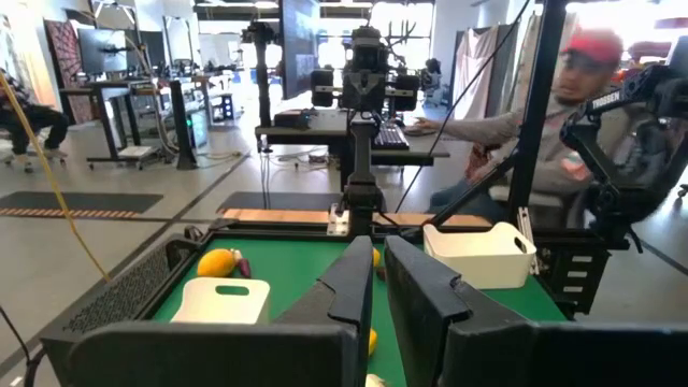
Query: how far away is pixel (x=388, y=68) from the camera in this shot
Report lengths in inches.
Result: 23.8 in.
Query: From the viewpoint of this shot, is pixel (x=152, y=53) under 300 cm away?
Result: No.
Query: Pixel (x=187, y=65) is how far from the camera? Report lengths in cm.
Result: 415.1 cm.
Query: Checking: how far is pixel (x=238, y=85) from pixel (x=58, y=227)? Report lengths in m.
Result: 3.288 m.
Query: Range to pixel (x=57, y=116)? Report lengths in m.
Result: 3.862 m.
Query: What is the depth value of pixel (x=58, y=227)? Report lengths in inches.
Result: 102.6 in.
